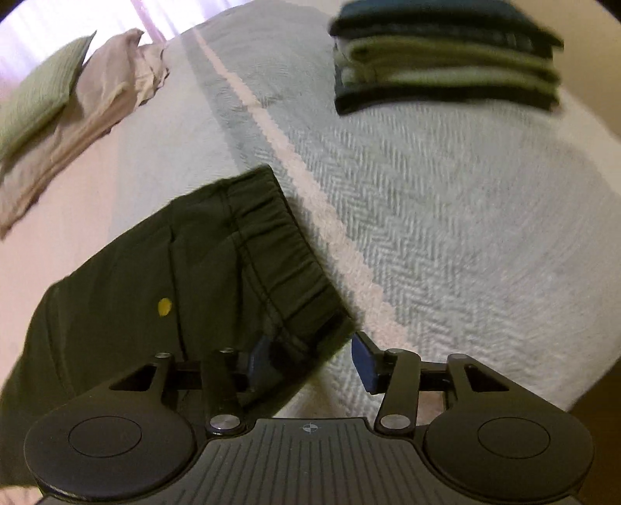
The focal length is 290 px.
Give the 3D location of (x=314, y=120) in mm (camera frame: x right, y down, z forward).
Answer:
(14, -176, 322)

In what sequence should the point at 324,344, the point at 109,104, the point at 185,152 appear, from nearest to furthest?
the point at 324,344 → the point at 185,152 → the point at 109,104

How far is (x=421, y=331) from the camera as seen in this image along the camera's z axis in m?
0.180

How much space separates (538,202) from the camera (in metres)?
0.197

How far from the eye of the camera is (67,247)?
1.195 ft

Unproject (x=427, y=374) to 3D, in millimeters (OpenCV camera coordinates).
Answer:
(40, 35, 80)

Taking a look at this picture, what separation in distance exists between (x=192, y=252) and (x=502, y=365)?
0.247 metres

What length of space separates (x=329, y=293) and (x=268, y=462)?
15.0 cm

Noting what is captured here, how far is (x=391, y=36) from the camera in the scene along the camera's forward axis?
0.223 m

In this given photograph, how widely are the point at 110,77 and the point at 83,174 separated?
0.272 metres

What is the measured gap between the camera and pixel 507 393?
2.23 inches

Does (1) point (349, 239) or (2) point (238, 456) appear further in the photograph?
(1) point (349, 239)

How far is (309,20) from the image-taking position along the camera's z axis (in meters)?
0.505

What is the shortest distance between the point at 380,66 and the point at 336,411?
0.344 metres

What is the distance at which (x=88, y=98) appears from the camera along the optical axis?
0.481 m

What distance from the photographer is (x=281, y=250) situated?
0.205 metres

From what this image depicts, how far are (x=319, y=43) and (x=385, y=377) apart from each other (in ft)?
1.886

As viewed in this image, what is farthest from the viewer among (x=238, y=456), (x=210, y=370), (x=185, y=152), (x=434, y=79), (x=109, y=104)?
(x=109, y=104)

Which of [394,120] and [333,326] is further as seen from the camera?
[394,120]

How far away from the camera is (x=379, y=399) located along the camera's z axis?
16.6 centimetres

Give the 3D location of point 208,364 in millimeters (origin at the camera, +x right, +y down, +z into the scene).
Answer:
(-31, 33, 85)

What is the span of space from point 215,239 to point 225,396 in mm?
165

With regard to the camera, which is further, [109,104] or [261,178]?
[109,104]
